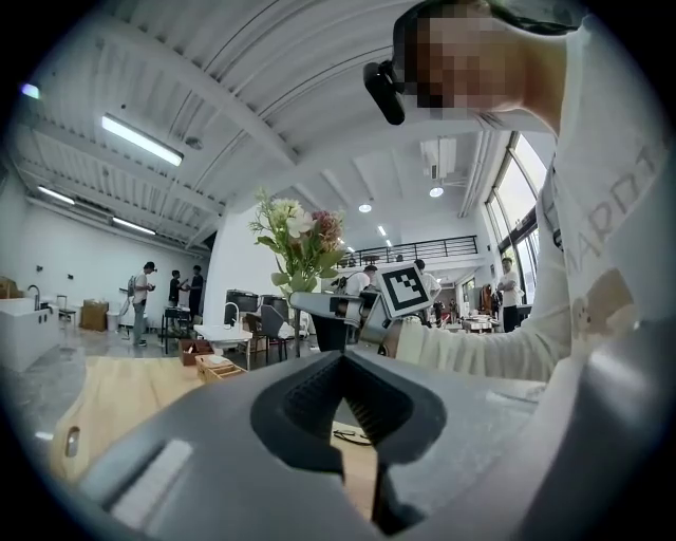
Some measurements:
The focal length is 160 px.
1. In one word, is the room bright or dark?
Bright
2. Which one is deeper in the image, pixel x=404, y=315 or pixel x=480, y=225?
Pixel x=480, y=225
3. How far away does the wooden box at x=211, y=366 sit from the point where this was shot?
0.52m
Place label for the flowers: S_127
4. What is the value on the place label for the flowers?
The place label for the flowers is S_127.
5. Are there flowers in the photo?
Yes, there is a bunch of flowers near the middle of the photo.
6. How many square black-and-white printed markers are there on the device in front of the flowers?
Just one
